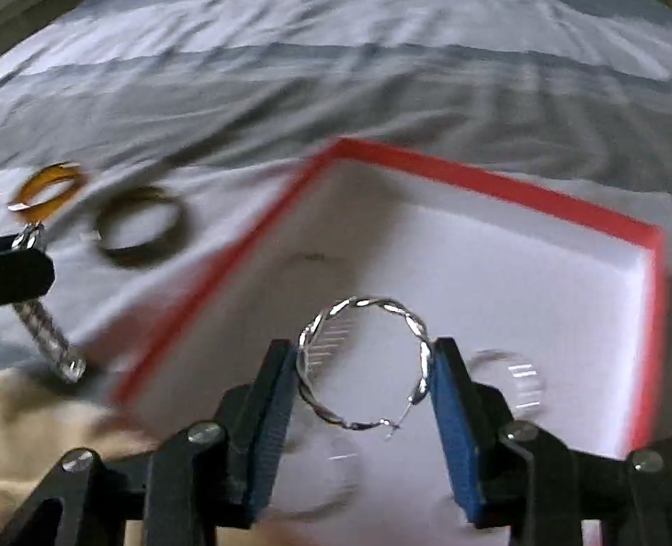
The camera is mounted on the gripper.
Prompt: Which object, the spot at pixel (244,100) or the spot at pixel (177,254), has more distance to the camera?
(A) the spot at pixel (177,254)
(B) the spot at pixel (244,100)
Response: (B)

Prompt: How far from the camera would you say the spot at pixel (239,91) is?
(A) 238.7 cm
(B) 40.5 cm
(C) 73.1 cm
(D) 132.1 cm
Response: (B)

Prompt: Estimate the distance between the camera and the spot at pixel (309,489).
(A) 17.2 cm
(B) 36.2 cm
(C) 76.2 cm
Response: (A)

